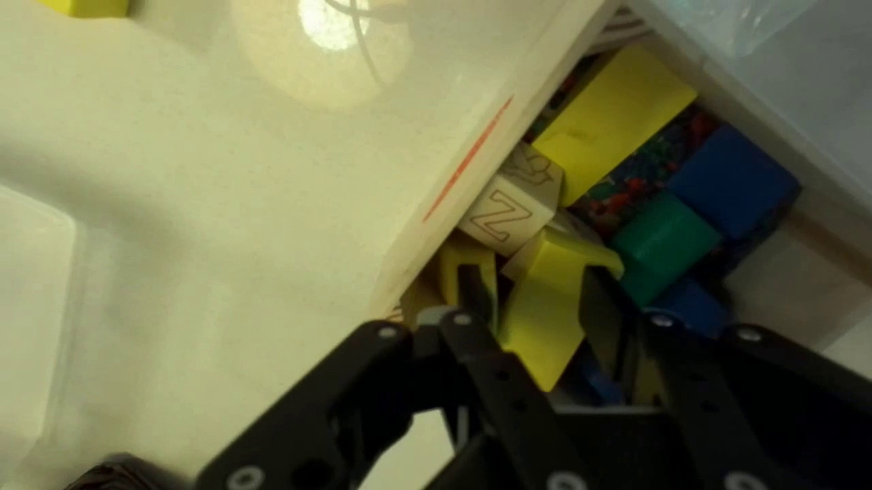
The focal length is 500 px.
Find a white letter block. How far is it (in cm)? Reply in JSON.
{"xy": [507, 211], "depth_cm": 16.7}
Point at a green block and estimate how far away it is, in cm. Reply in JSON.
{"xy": [661, 245], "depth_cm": 17.9}
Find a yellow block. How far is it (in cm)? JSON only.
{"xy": [555, 299], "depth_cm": 17.1}
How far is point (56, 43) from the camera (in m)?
0.196
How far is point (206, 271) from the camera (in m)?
0.235
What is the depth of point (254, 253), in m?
0.230
